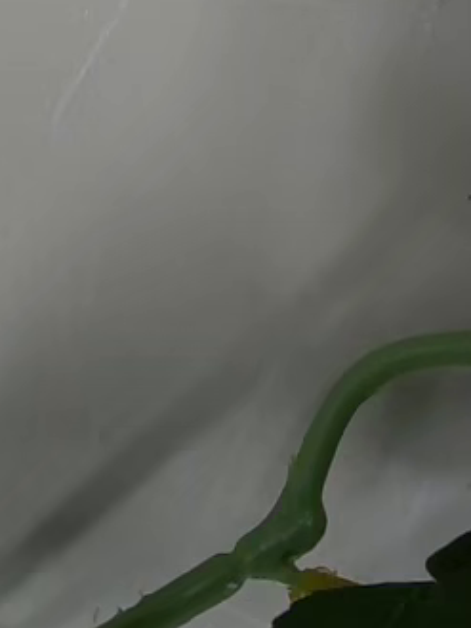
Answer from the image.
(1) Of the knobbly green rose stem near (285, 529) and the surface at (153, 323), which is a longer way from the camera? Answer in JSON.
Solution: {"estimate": "knobbly green rose stem near (285, 529)"}
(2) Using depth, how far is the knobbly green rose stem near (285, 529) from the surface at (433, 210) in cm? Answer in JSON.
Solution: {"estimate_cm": 5.6}
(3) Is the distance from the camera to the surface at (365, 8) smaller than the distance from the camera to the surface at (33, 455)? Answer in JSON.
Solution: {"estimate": true}
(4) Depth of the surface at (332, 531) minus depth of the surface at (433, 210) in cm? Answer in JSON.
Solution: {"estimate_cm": 2.4}
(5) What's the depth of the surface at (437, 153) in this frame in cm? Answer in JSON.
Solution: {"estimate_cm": 10.0}
